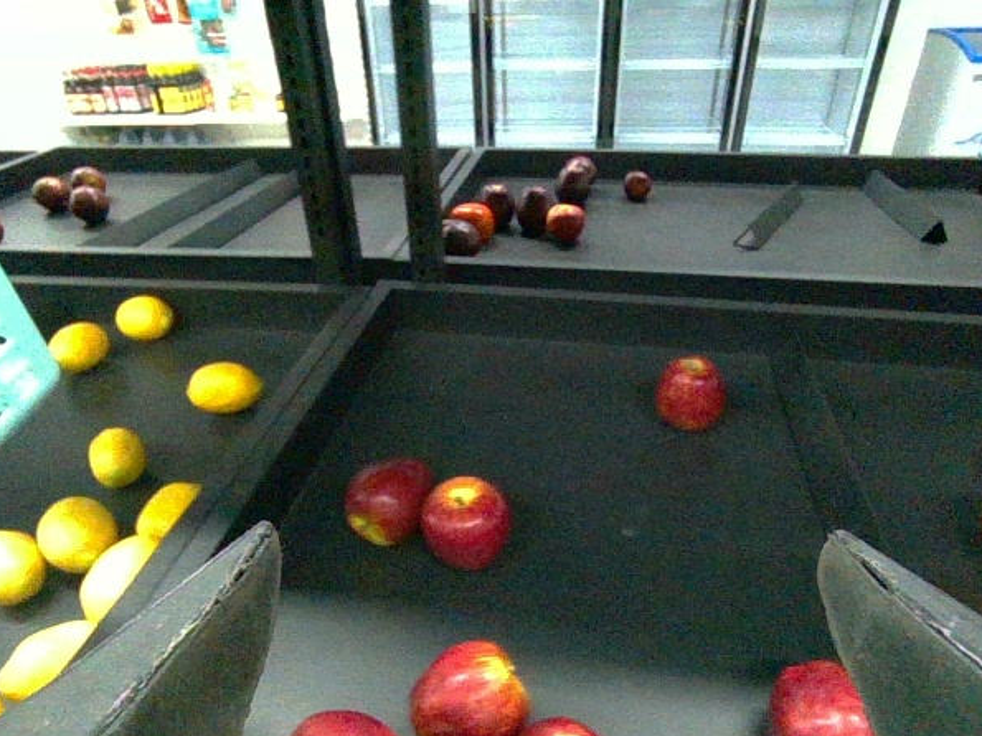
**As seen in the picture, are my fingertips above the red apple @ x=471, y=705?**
yes

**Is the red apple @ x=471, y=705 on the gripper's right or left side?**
left

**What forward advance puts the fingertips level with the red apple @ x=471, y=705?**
approximately 0.204 metres

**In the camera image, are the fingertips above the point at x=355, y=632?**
yes

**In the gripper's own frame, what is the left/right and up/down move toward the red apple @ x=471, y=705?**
left: 0.025 metres, down: 0.326 metres

